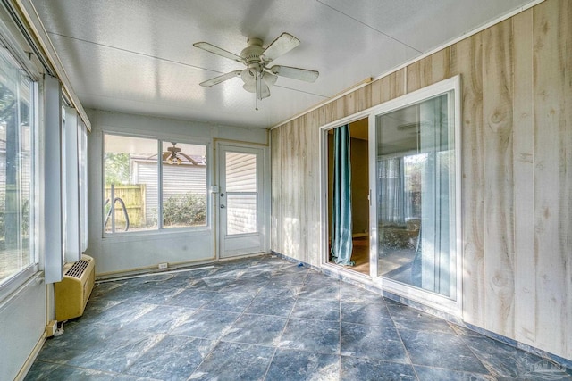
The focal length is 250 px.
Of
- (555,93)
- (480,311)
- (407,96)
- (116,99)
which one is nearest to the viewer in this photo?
(555,93)

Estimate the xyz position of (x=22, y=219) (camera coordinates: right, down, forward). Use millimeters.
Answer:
(-1852, 201, 1753)

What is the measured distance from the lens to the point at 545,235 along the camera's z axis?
163 cm

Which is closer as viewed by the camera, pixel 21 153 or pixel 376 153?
pixel 21 153

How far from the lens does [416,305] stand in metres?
2.41

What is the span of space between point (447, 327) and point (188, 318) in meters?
2.25

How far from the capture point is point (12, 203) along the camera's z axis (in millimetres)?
1598

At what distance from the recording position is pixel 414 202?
96.5 inches

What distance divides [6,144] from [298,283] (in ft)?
9.46

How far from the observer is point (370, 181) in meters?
2.87

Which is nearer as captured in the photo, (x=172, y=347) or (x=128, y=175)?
(x=172, y=347)

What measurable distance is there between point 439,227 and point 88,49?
3463 mm

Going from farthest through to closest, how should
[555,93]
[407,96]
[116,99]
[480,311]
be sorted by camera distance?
1. [116,99]
2. [407,96]
3. [480,311]
4. [555,93]

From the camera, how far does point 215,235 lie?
427 cm

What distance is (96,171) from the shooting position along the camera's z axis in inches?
136

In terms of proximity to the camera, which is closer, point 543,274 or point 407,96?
point 543,274

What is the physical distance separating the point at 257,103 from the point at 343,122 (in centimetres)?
119

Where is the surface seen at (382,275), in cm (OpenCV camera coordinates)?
(107, 94, 275)

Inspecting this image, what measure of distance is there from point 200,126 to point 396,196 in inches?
129

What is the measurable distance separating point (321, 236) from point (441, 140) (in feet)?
6.40

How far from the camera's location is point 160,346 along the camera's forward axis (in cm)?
187

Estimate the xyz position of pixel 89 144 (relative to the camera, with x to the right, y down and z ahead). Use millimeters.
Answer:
(-2702, -628, 3432)

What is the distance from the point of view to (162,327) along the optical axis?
213cm
